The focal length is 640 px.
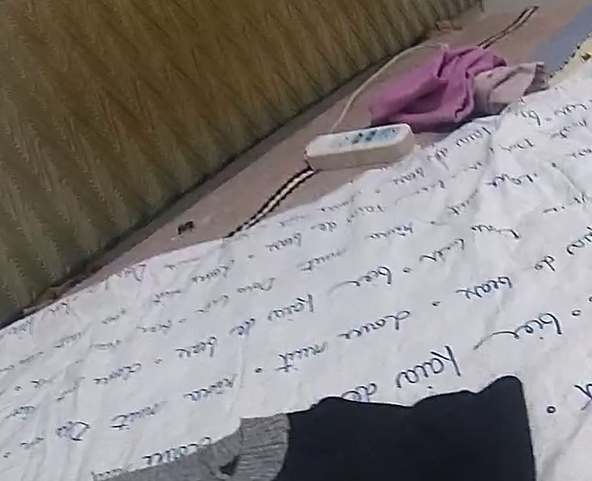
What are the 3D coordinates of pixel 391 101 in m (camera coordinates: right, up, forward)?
(0.158, 0.229, 1.029)

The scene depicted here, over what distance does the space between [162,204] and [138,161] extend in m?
0.10

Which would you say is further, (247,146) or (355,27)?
(355,27)

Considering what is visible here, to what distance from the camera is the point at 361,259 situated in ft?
1.69

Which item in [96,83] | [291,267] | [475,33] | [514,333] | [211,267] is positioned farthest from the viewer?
[475,33]

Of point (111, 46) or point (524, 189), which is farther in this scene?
point (111, 46)

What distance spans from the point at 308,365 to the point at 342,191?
0.32 meters

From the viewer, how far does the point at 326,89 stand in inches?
59.88

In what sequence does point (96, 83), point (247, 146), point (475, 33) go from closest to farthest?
1. point (96, 83)
2. point (247, 146)
3. point (475, 33)

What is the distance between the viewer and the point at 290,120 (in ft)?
4.75

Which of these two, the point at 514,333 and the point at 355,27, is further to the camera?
the point at 355,27

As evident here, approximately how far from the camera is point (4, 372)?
0.66 metres

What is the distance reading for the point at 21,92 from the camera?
1.04 meters

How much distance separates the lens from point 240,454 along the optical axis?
1.133 ft

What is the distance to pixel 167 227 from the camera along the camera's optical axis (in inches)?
46.20

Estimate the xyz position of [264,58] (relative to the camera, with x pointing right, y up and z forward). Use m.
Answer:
(-0.058, 0.407, 1.402)

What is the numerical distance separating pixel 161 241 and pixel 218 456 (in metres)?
0.78

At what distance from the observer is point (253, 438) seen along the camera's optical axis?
355 millimetres

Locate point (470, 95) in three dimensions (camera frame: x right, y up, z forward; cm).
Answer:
(25.9, 22.0, 91.5)

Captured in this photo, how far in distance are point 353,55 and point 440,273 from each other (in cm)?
124.0

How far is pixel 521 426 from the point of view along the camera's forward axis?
0.26 metres

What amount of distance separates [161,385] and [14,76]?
31.00 inches

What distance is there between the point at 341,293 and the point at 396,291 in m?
0.05
